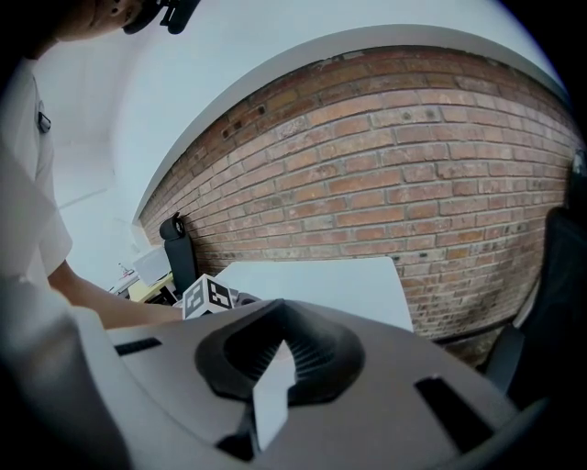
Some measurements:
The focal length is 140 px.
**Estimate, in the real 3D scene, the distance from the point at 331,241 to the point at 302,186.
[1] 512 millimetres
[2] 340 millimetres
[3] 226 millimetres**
3

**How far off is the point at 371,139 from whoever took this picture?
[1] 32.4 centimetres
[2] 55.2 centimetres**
1

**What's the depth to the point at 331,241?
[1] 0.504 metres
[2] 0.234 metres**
1

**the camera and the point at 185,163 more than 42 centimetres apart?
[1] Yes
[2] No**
1

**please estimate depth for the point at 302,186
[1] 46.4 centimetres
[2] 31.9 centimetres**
1

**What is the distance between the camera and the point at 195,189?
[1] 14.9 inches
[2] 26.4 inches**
2

